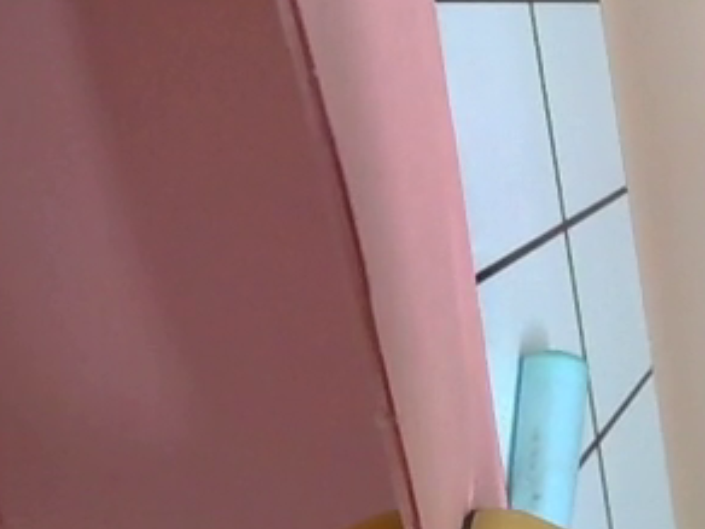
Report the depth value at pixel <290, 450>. 13.9 centimetres.
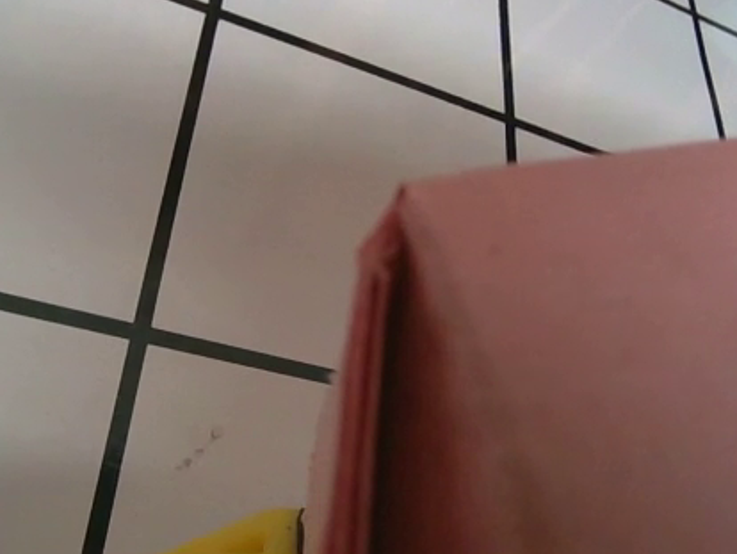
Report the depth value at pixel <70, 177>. 15.8 centimetres.
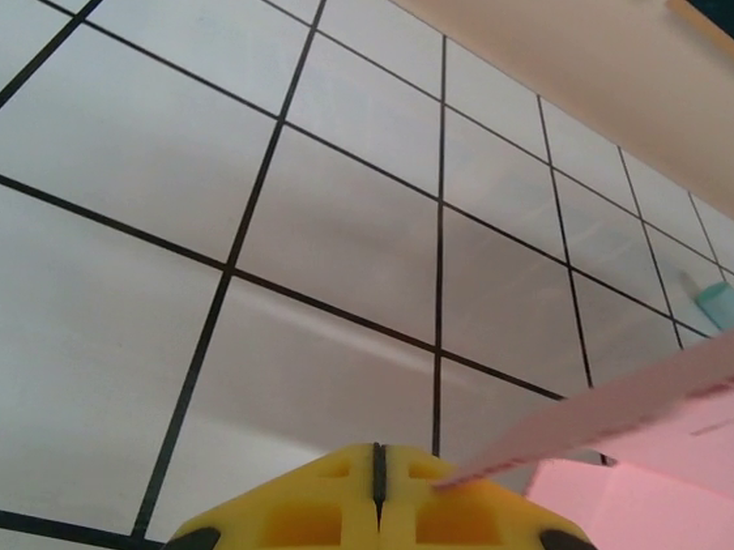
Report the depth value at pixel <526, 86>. 45.2 centimetres.
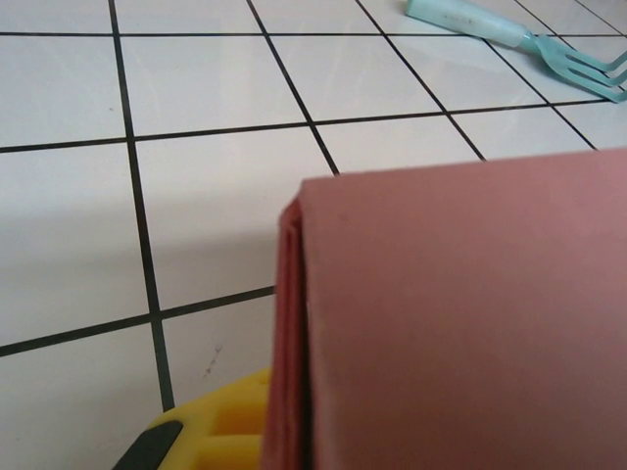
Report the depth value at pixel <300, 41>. 28.3 centimetres.
